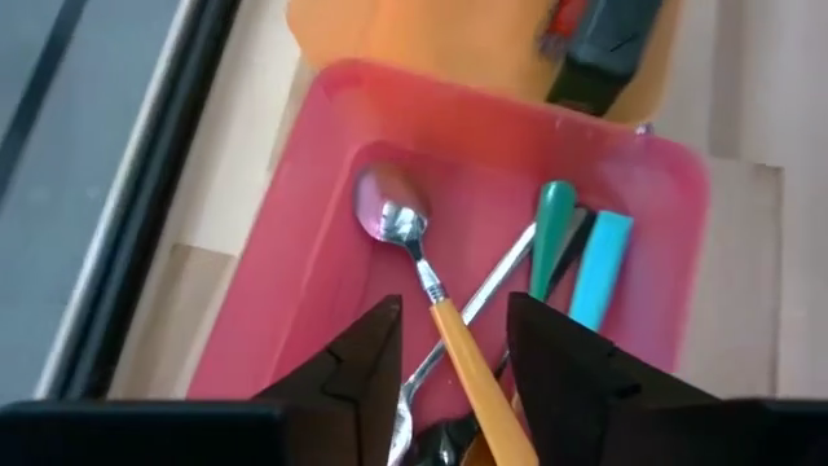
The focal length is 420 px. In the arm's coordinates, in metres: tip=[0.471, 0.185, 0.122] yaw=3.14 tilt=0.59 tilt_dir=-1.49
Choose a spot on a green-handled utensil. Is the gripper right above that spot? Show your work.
Green-handled utensil: at (556, 202)
Where the gripper would land: (450, 325)
Error right in the image ~ 0.062 m
Error up in the image ~ 0.068 m
Image right, in the arm's axes = (cos(yaw), sin(yaw)) = (cos(3.14), sin(3.14)) = (-1.000, 0.002)
Image up, in the arm's axes = (-sin(yaw), cos(yaw)) = (-0.002, -1.000)
Move = error right * image right + error up * image up = 0.062 * (-1.000, 0.002) + 0.068 * (-0.002, -1.000) = (-0.062, -0.068) m
New position = tip + move = (0.471, 0.185) + (-0.062, -0.068) = (0.409, 0.117) m
Distance to move = sqrt((-0.062)**2 + (-0.068)**2) = 0.092 m
Lined up (within 0.02 m)? 0.092 >= 0.02, so no
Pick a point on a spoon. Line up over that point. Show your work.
Spoon: at (390, 205)
Where the gripper would land: (450, 325)
Error right in the image ~ -0.033 m
Error up in the image ~ 0.068 m
Image right, in the arm's axes = (cos(yaw), sin(yaw)) = (cos(3.14), sin(3.14)) = (-1.000, 0.002)
Image up, in the arm's axes = (-sin(yaw), cos(yaw)) = (-0.002, -1.000)
Move = error right * image right + error up * image up = -0.033 * (-1.000, 0.002) + 0.068 * (-0.002, -1.000) = (0.033, -0.068) m
New position = tip + move = (0.471, 0.185) + (0.033, -0.068) = (0.504, 0.117) m
Distance to move = sqrt(0.033**2 + (-0.068)**2) = 0.076 m
Already lined up (within 0.02 m)? 0.076 >= 0.02, so no
